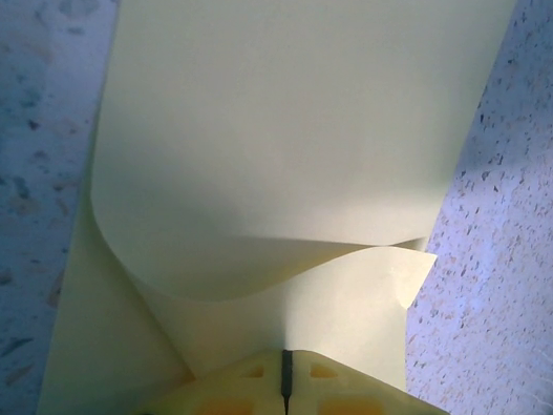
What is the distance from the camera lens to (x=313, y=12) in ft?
0.236

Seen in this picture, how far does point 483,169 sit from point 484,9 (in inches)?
1.86

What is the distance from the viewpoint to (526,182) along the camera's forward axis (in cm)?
15.4

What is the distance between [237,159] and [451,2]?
6.6cm

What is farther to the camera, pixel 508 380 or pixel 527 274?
pixel 508 380

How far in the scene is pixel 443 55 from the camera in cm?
9.9

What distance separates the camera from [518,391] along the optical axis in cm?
24.4

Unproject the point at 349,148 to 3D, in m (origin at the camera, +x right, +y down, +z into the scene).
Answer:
(0.016, -0.012, 0.088)

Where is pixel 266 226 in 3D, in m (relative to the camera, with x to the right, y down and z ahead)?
(-0.002, 0.004, 0.079)

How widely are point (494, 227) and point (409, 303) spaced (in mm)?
52

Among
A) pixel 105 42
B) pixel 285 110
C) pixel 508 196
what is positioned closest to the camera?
pixel 105 42

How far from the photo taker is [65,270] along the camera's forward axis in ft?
0.189

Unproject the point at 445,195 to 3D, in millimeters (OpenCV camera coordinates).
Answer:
(49, -3, 119)

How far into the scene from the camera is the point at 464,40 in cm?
10.3

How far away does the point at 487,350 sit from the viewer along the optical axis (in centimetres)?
18.3

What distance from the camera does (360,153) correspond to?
0.296 ft

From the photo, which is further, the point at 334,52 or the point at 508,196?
the point at 508,196

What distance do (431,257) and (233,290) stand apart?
0.071 meters

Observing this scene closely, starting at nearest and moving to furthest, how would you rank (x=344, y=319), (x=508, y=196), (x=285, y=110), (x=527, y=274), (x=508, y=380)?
1. (x=285, y=110)
2. (x=344, y=319)
3. (x=508, y=196)
4. (x=527, y=274)
5. (x=508, y=380)

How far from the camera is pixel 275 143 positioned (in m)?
0.075

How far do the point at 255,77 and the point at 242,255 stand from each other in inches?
1.27

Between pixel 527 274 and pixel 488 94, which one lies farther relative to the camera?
pixel 527 274
